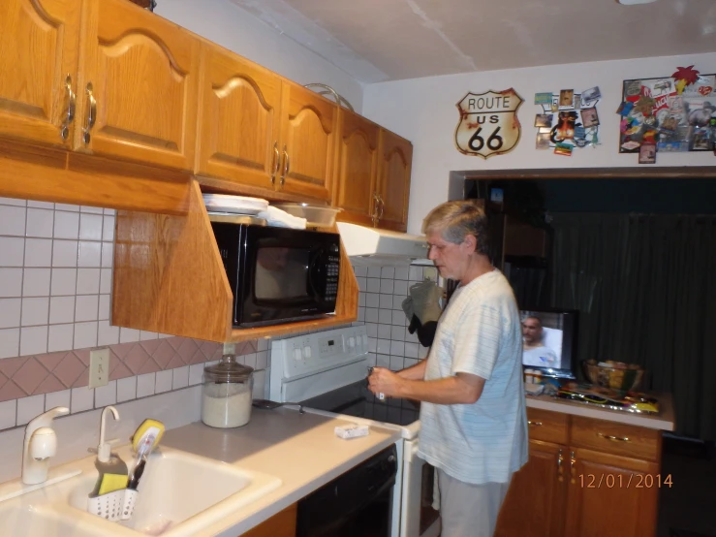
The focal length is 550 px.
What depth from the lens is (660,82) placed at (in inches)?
88.1

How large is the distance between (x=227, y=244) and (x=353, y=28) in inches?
44.5

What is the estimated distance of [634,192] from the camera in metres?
4.38

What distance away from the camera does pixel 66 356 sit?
1.46 meters

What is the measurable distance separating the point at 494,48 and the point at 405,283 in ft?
3.67

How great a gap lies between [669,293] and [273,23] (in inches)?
140

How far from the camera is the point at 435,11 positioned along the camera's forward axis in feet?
6.29

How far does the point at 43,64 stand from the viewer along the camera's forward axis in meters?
1.05

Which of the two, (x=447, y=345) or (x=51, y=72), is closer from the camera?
(x=51, y=72)

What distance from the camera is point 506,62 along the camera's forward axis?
2410 millimetres

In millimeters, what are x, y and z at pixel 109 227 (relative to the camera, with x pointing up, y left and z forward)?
(118, 710, 1578)

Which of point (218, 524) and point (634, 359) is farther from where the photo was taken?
point (634, 359)

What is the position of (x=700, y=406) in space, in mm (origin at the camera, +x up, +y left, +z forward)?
(-1024, -2544, 4090)

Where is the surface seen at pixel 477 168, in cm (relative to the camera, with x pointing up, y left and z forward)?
(47, -56, 259)

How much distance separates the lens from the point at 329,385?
2.42 meters

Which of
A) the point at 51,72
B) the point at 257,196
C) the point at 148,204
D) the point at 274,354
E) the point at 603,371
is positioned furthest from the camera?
the point at 603,371

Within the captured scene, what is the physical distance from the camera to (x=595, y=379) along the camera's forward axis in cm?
271

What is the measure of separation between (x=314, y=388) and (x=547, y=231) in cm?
289

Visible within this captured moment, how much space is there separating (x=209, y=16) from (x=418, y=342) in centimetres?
166

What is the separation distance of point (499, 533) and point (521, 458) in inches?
37.6

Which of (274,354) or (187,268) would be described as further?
(274,354)

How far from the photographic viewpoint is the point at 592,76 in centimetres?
235

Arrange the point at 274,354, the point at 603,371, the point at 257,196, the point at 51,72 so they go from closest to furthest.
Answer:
the point at 51,72
the point at 257,196
the point at 274,354
the point at 603,371
